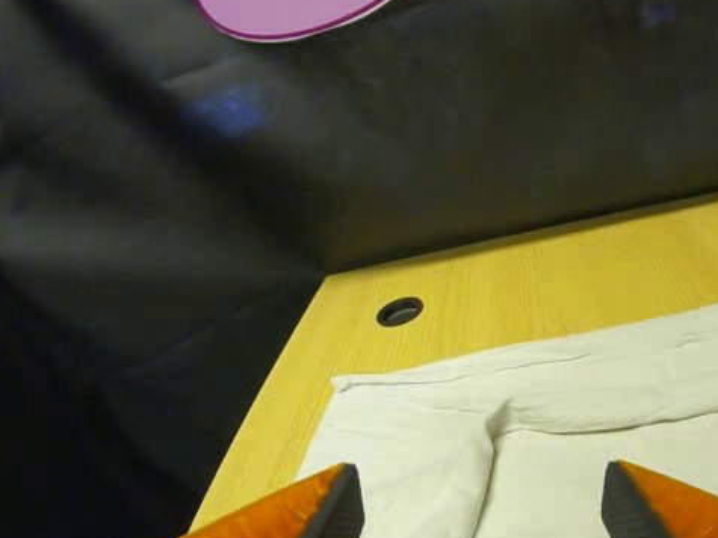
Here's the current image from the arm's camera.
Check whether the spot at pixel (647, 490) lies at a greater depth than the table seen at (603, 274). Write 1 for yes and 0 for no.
0
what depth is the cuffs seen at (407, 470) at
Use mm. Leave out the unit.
313
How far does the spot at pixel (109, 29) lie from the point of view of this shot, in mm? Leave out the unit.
456
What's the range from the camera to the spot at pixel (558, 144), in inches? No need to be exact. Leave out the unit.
20
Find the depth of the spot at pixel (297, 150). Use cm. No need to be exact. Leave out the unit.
55
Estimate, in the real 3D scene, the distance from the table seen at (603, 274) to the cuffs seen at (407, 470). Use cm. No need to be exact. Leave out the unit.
30
